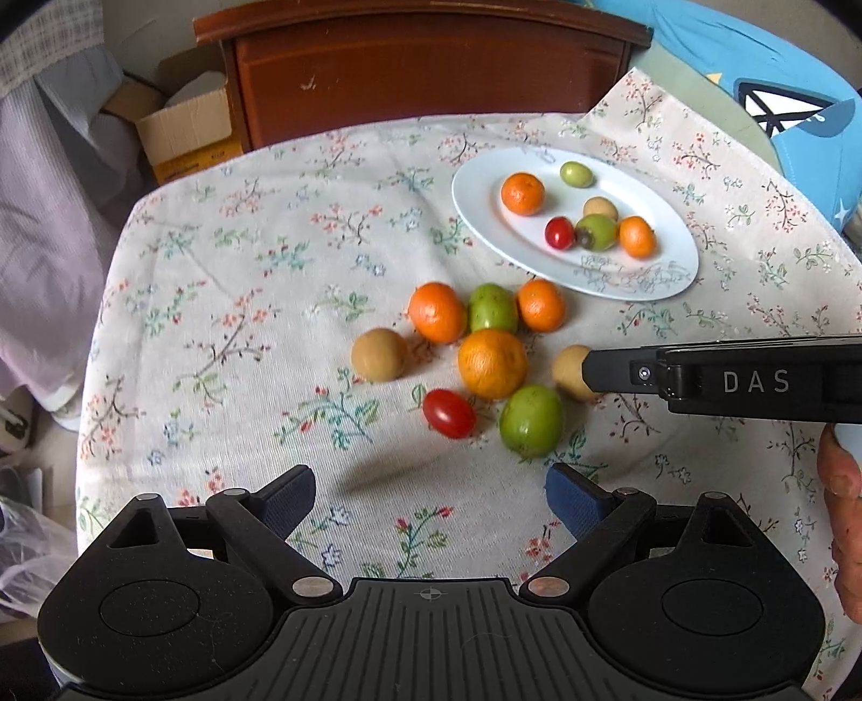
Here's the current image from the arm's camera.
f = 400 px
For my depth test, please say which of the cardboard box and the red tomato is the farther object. cardboard box
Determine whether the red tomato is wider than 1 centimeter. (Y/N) Y
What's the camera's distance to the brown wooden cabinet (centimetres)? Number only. 31.3
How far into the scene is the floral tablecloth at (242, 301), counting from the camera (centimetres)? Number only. 22.8
